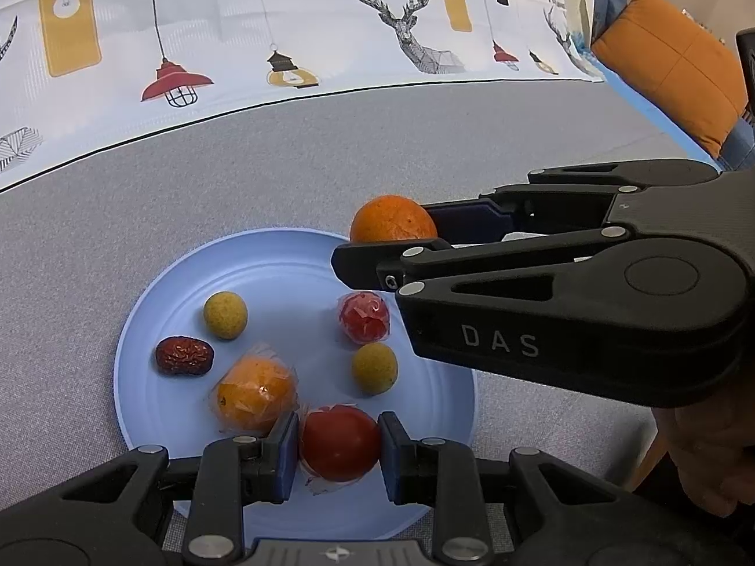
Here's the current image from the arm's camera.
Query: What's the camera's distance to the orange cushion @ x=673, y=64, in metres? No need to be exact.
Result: 0.84 metres
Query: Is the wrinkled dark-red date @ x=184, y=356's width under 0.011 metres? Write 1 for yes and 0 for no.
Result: 0
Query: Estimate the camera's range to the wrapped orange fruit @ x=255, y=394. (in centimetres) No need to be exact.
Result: 20 centimetres
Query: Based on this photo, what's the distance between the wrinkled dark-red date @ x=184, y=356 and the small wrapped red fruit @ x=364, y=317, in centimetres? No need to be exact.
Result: 10 centimetres
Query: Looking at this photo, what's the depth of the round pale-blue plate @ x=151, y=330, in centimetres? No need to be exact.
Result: 23 centimetres
